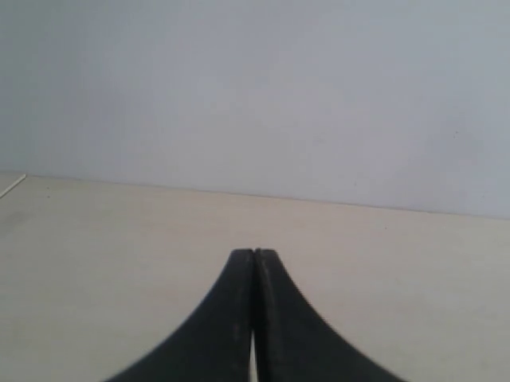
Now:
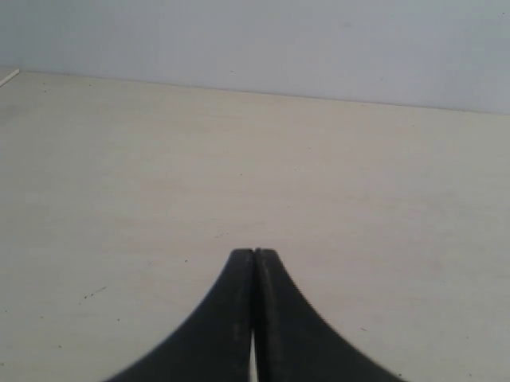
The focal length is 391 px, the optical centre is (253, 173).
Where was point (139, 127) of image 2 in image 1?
[134, 233]
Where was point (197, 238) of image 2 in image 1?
hidden
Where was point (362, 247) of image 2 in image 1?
hidden
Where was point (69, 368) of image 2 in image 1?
out of view
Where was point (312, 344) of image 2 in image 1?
on the gripper
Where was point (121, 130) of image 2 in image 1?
[118, 237]
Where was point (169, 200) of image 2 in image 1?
[159, 310]
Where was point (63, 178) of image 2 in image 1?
[62, 289]
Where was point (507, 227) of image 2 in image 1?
[469, 334]
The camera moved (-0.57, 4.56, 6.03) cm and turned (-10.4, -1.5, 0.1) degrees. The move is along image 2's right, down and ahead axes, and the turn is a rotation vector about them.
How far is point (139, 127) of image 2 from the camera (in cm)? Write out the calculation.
In image 1: (134, 233)
Lens distortion: small
With the camera's turn undone = (134, 233) rotated by (10.4, 1.5, -0.1) degrees = (146, 162)
Parallax in y = 162 - 127 = 35 px
Pixels from centre = 162 - 173 = -11 px
Depth = (focal length * move down - pixels from centre * move ahead) / parallax = (391 * 4.56 - (-11) * 6.03) / 35 = (1782.96 - (-66.33)) / 35 = 1849.29 / 35 = 52.8 cm
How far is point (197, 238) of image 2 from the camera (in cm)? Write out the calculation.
In image 1: hidden, so can't triangulate
Depth by eye ~ 37.4 cm
